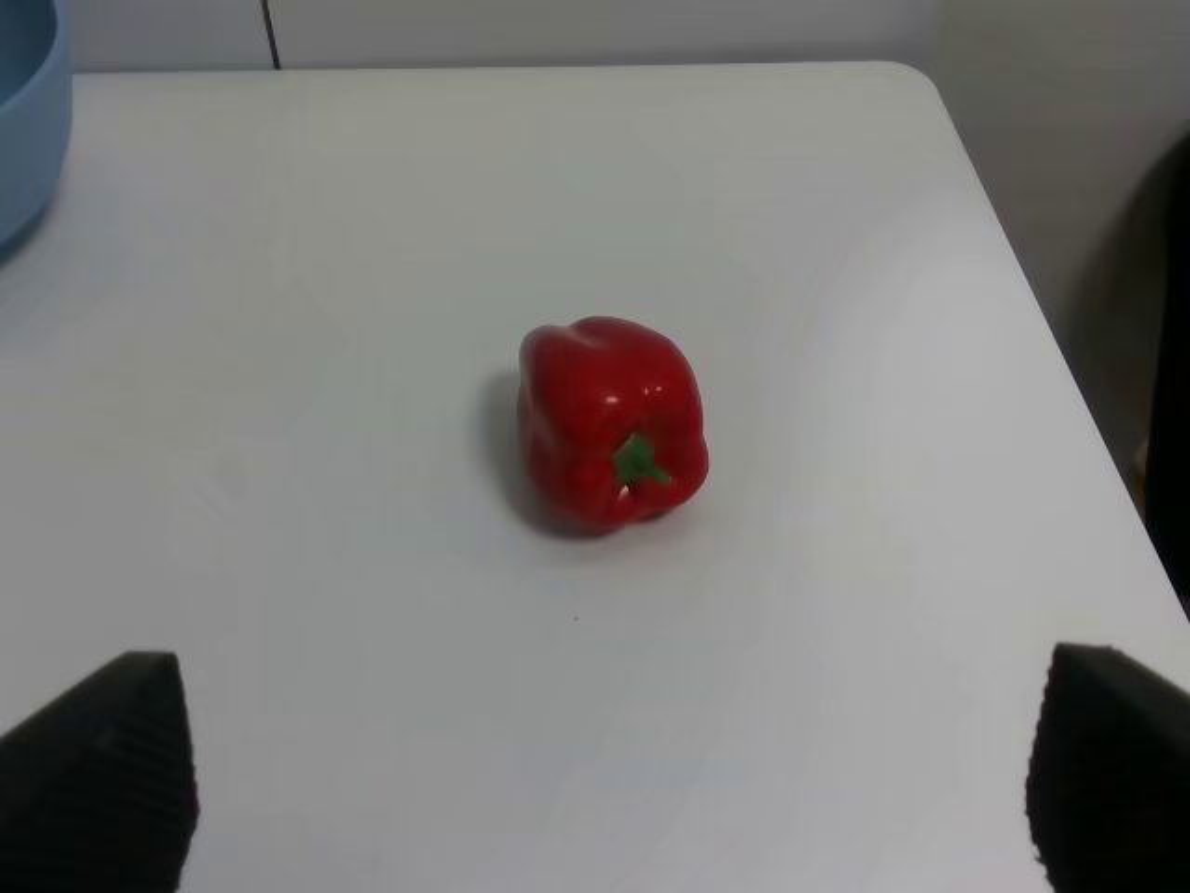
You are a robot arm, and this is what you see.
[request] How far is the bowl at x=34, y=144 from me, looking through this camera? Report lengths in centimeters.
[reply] about 47.9 centimeters
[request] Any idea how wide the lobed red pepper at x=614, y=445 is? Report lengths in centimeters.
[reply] about 7.3 centimeters
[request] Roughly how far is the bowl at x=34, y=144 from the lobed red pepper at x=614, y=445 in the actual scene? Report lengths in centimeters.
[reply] about 28.2 centimeters
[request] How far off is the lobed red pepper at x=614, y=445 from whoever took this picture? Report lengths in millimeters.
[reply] about 420 millimeters
